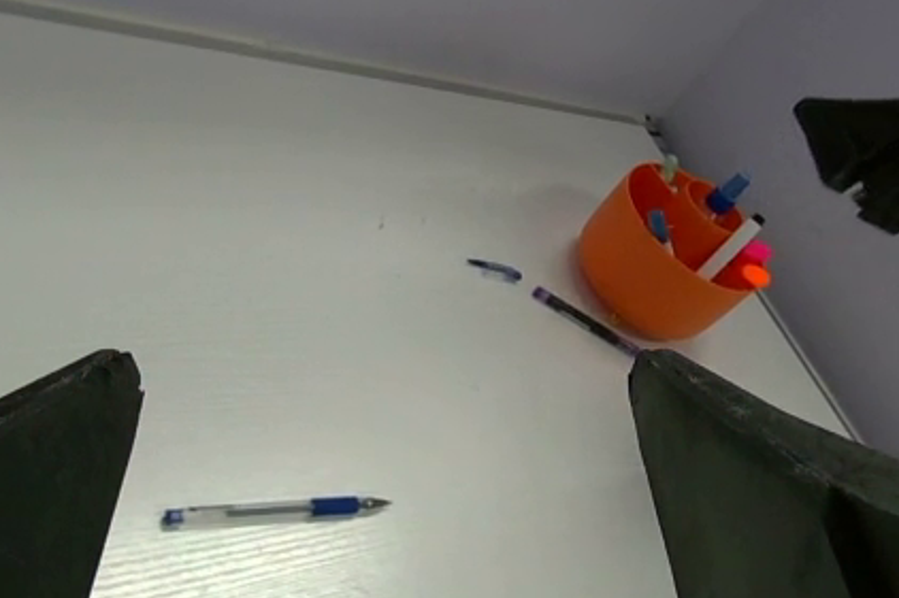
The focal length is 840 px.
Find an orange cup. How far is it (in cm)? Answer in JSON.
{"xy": [652, 288], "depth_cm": 69.9}
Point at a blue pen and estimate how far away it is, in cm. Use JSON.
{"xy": [327, 505], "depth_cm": 48.4}
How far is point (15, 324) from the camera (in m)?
0.466
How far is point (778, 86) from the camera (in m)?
0.953
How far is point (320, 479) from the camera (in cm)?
49.6
